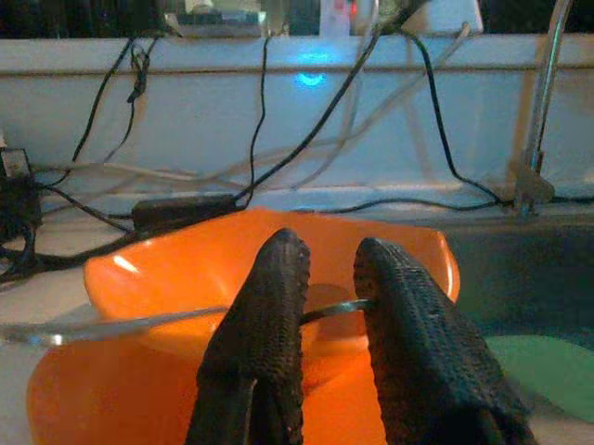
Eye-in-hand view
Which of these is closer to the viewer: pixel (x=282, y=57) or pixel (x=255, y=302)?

pixel (x=255, y=302)

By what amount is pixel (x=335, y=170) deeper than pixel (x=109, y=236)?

9.0 cm

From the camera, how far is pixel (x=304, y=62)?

49.6 cm

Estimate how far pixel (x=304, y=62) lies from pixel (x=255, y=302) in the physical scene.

48.3 cm

